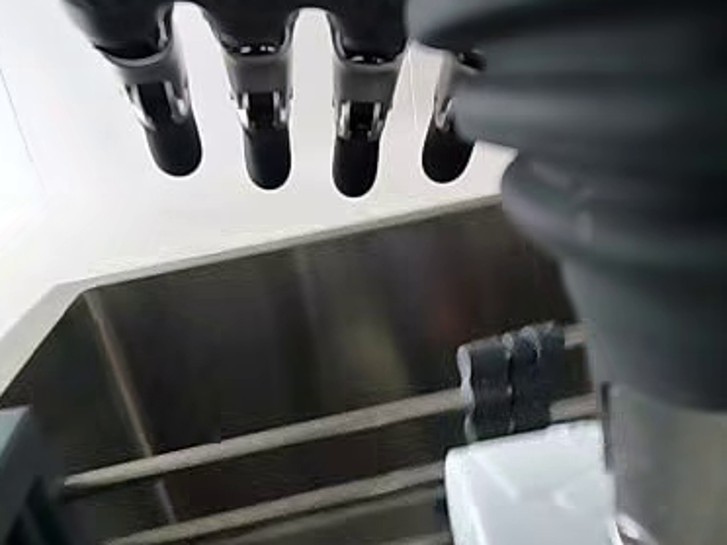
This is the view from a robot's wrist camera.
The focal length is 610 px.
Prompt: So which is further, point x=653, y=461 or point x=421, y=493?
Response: point x=421, y=493

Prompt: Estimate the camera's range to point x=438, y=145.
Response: 19.4 cm

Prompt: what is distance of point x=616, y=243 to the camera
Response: 5.6 cm

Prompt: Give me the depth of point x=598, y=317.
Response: 6.4 cm

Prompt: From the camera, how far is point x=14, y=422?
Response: 15.6 cm

